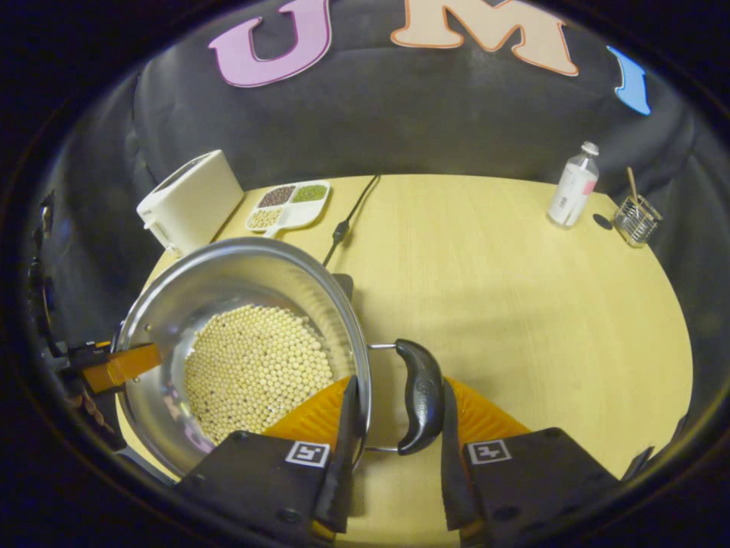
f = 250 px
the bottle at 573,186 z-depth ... 26.4 cm
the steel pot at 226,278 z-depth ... 21.3 cm
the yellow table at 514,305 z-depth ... 26.6 cm
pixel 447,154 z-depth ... 42.4 cm
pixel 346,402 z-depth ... 10.5 cm
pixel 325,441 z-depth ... 7.4 cm
